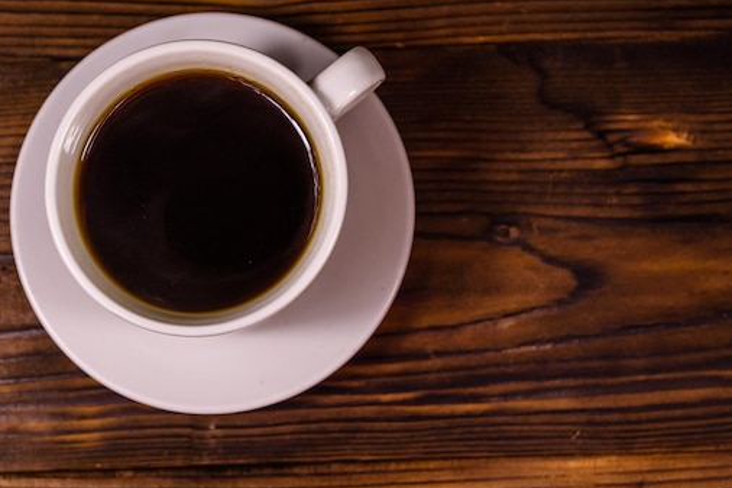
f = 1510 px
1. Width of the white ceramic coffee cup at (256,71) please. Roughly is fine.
10 centimetres
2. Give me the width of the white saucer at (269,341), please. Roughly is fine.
14 centimetres
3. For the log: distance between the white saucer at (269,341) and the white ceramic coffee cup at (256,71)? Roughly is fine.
9 centimetres
